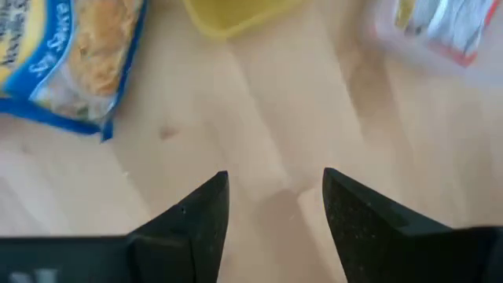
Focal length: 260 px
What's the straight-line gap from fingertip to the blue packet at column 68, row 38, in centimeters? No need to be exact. 19 cm
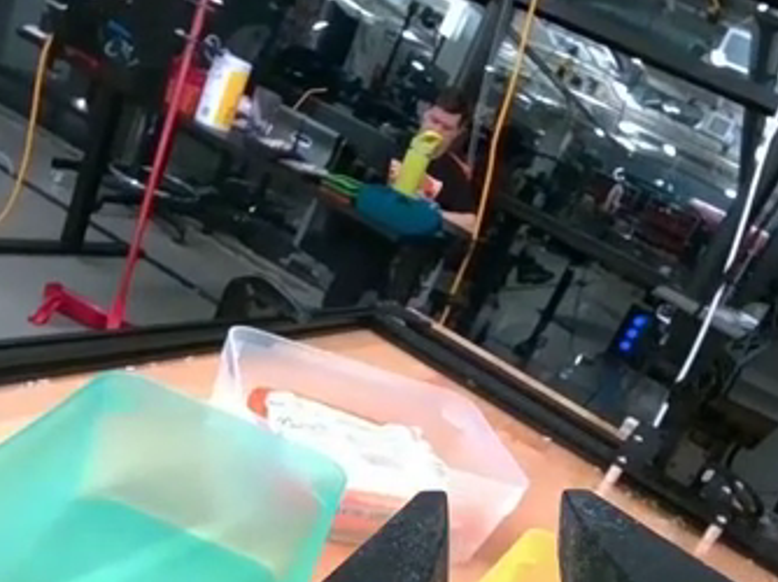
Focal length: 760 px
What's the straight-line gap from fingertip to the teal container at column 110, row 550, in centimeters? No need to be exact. 29 cm
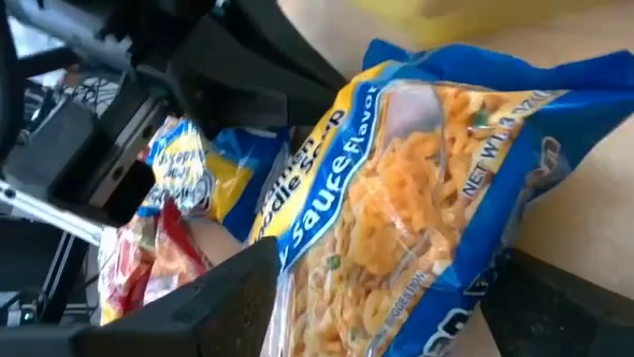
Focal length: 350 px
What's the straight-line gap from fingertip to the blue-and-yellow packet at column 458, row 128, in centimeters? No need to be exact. 5 cm
